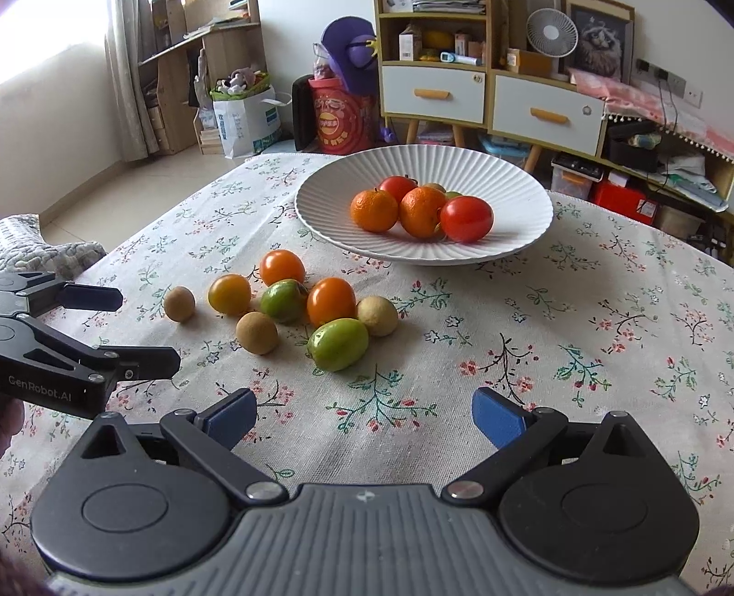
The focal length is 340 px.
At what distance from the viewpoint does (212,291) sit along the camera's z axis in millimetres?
223

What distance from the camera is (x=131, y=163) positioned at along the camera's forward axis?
1745 mm

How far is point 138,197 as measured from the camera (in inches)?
52.65

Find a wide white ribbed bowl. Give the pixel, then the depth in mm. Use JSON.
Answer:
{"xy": [505, 184], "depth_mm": 277}

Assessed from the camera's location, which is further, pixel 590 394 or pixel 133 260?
pixel 133 260

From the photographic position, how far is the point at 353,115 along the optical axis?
1.20 metres

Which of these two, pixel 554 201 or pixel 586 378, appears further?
pixel 554 201

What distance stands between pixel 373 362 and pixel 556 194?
0.956ft

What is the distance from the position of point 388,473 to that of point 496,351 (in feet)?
0.32

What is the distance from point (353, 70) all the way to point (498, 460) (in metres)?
1.34

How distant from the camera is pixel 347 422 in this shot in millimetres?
168

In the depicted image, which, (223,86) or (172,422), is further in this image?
(223,86)

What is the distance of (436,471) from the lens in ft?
0.48

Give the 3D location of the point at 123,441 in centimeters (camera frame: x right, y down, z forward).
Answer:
(-5.6, 3.1, 6.1)

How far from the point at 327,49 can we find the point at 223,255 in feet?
3.69

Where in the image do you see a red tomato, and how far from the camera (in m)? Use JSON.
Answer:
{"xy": [467, 218], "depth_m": 0.216}

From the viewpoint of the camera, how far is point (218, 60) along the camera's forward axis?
1.22 meters

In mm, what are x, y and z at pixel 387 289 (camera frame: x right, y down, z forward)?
(17, -15, 238)

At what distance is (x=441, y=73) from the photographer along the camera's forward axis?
0.88m
